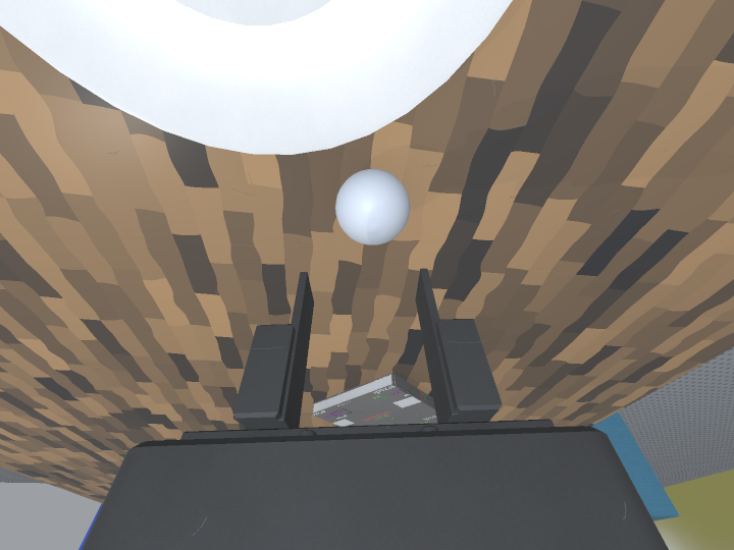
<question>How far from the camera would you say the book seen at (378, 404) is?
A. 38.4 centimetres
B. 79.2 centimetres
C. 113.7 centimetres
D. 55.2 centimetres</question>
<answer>A.</answer>
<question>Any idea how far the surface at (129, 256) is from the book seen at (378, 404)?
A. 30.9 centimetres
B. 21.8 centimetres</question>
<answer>A.</answer>
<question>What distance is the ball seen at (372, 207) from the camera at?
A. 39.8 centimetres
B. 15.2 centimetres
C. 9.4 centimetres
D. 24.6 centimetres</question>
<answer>B.</answer>
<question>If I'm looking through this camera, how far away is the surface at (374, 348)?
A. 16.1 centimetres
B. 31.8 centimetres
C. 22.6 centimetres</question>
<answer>B.</answer>
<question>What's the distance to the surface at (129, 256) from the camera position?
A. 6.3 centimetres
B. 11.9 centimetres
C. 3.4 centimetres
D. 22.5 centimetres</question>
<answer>D.</answer>
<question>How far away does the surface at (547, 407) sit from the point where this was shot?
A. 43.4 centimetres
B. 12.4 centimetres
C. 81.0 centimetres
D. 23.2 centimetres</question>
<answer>A.</answer>
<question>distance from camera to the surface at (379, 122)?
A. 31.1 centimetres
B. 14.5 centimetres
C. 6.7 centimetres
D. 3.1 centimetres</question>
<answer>B.</answer>
